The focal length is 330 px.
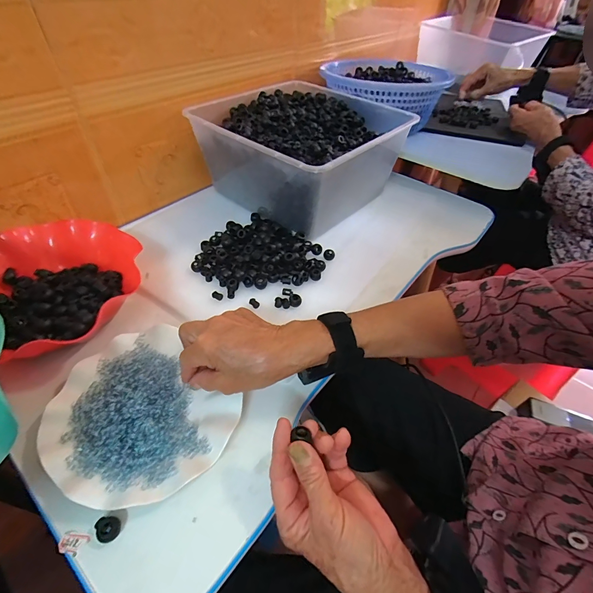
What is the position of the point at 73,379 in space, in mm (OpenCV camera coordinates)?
(-235, 88, 346)

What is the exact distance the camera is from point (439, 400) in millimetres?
486

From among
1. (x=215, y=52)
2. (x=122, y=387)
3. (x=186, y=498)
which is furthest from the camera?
(x=215, y=52)

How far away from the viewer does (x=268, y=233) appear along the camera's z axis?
20.17 inches

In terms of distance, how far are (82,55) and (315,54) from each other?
0.54 m

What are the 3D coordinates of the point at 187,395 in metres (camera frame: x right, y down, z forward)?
(-0.118, 0.107, 0.354)

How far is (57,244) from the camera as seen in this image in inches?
18.43

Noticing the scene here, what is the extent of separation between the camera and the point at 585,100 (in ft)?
2.71

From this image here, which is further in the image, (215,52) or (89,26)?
(215,52)

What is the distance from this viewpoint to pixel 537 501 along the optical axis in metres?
0.29

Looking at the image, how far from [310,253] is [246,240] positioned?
0.10 m

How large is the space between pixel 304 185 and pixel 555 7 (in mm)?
2405

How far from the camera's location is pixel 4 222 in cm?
44.1

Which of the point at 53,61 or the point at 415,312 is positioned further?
the point at 53,61

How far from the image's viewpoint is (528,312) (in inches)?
11.11

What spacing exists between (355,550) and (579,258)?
750 millimetres

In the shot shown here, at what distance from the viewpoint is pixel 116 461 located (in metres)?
0.29

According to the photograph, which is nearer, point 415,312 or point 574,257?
point 415,312

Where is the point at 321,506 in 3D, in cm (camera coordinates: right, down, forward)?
(1.9, 15.9, 24.8)

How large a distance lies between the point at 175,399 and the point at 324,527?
0.633 ft

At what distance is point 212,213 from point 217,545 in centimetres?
49.5

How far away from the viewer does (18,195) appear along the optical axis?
444 mm

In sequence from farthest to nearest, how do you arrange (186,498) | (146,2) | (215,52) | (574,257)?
(574,257), (215,52), (146,2), (186,498)
